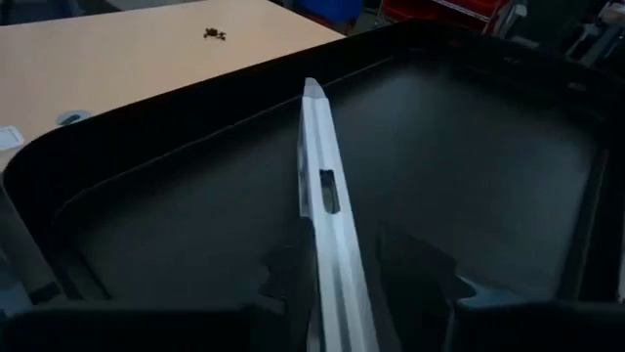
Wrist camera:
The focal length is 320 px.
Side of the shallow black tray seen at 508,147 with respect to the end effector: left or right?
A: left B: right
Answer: B
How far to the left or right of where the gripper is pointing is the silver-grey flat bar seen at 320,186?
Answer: 8mm to the left
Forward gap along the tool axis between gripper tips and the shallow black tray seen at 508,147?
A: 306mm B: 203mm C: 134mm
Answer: C
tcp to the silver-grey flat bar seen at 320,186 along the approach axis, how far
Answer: 15mm
